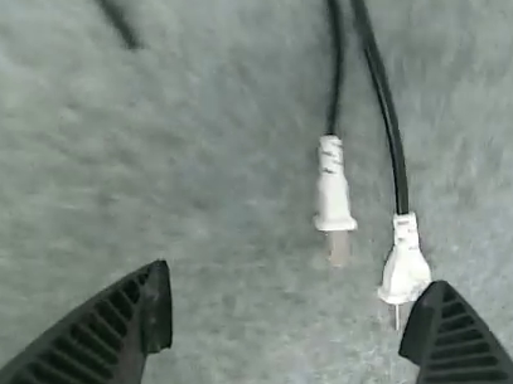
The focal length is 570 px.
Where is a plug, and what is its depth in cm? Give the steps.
Location: (334, 220)
Edge pixels: (320, 144), (343, 263)
Apparent size = √((343 - 320)² + (263 - 144)²) = 121 px
Actual size ≈ 5.5 cm
Distance from the camera = focal length × actual size / apparent size = 570 × 5.5 / 121 = 25.9 cm
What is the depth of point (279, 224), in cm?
24.4
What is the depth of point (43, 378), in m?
0.09
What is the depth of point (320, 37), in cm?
23.1
